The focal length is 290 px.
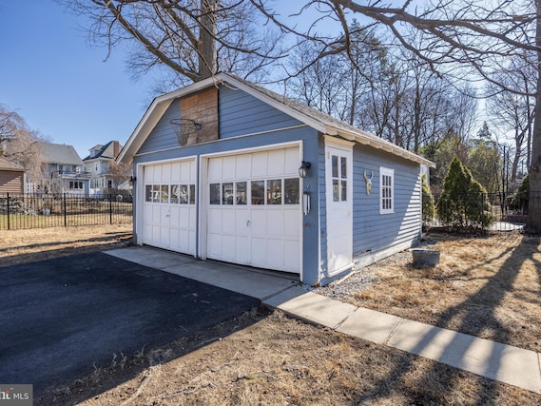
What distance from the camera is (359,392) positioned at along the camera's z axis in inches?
91.5

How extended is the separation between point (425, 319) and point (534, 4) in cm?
395

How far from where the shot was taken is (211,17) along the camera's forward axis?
3968 mm

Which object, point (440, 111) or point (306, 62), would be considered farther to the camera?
point (440, 111)

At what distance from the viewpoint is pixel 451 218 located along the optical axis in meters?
11.2

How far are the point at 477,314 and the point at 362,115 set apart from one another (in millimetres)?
19925

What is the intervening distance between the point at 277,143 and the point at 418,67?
245 cm

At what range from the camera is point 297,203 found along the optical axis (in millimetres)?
5226

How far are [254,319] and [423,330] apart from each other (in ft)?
6.73

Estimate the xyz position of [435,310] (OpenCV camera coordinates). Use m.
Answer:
(2.26, 1.47, 3.93)

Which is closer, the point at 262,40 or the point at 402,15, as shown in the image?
the point at 402,15

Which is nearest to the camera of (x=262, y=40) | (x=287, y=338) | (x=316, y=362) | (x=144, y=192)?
(x=316, y=362)

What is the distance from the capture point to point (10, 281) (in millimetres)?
5153

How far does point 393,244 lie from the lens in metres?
7.82

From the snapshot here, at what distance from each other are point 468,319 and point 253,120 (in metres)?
4.62

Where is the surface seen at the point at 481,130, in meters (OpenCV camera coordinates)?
(22.60, -7.74, 30.83)

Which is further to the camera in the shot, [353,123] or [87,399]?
[353,123]

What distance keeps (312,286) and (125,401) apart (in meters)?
3.15

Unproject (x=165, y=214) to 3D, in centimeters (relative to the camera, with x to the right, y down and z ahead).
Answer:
(-283, 31, 781)

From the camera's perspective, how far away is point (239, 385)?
2.40m

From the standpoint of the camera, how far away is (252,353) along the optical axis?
9.63 ft

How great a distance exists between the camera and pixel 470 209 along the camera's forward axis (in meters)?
10.8

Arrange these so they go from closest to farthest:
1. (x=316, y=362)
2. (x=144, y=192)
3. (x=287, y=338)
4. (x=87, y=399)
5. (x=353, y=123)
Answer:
(x=87, y=399), (x=316, y=362), (x=287, y=338), (x=144, y=192), (x=353, y=123)
